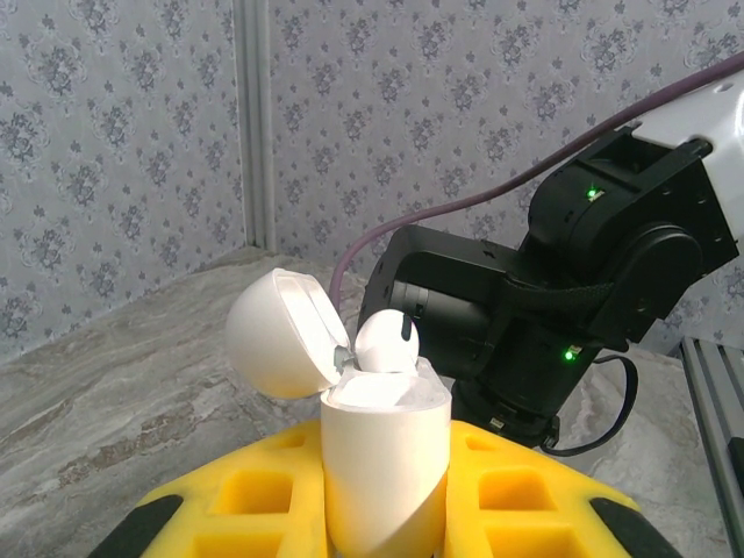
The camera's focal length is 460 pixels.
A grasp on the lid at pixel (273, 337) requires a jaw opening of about 0.021 metres.
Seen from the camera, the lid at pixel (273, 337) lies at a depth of 0.067 metres.
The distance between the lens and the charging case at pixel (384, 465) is 0.065 metres.
